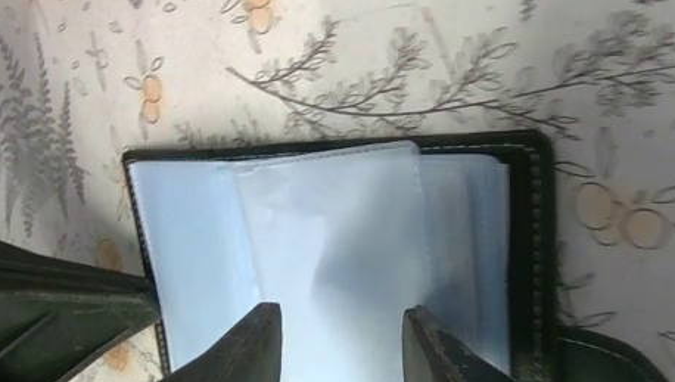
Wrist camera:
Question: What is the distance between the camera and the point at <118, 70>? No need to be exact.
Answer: Its depth is about 0.23m.

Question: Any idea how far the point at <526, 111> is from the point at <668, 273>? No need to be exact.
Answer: approx 0.04m

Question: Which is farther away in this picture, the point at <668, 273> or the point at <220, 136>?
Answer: The point at <220, 136> lies farther out.

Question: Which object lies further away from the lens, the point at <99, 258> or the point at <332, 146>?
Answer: The point at <99, 258> is the farther one.

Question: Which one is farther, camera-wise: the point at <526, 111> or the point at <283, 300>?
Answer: The point at <283, 300> is further away.

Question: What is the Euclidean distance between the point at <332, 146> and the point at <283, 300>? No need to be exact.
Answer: Approximately 0.04m.

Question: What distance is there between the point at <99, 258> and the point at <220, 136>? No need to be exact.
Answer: That's roughly 0.10m.

